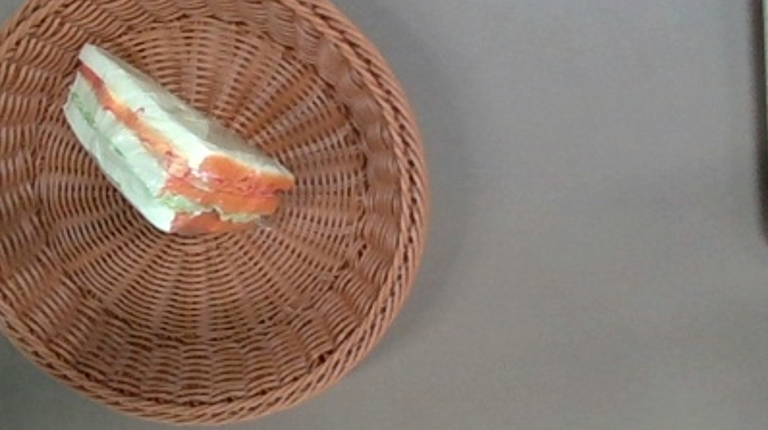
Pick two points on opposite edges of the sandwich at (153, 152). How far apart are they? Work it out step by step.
Physical size ~ 13.9 cm
Endpoints: (69, 96), (257, 221)
Size in pixels = sqrt((257 - 69)**2 + (221 - 96)**2) = 226 px
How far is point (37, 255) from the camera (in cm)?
48.9
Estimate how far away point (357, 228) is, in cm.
48.4
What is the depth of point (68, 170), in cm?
48.5
